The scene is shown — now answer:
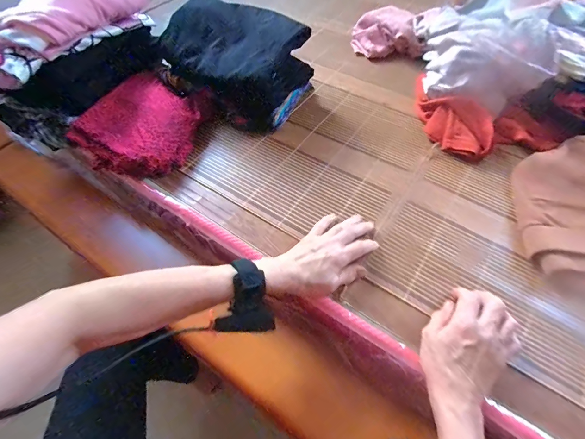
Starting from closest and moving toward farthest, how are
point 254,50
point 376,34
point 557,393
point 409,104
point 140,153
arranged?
1. point 557,393
2. point 140,153
3. point 254,50
4. point 409,104
5. point 376,34

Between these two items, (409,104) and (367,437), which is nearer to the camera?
(367,437)

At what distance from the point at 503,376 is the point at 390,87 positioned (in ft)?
1.816

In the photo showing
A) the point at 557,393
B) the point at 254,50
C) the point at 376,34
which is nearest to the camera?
the point at 557,393

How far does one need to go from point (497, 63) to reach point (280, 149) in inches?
14.81

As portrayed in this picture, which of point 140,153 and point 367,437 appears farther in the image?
point 140,153

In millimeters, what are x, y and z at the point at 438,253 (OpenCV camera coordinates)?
(199, 46, 433)

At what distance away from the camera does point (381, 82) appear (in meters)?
0.686

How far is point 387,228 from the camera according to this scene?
0.456m

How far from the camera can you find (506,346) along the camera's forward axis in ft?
1.116

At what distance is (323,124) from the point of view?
0.591m

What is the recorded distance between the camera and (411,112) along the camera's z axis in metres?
0.616

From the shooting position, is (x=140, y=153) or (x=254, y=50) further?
(x=254, y=50)

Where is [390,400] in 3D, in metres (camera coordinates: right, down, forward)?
(0.126, 0.233, 0.409)

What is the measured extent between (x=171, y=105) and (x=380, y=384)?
1.709ft

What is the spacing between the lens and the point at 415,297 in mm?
402

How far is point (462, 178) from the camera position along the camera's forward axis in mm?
513

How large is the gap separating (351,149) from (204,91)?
0.871 feet

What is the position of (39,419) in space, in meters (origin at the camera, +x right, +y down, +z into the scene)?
(-0.348, 0.276, 0.437)

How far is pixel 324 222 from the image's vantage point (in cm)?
45.0

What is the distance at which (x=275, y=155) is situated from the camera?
21.55 inches

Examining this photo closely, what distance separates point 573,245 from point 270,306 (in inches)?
15.94

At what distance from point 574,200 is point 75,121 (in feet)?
2.531
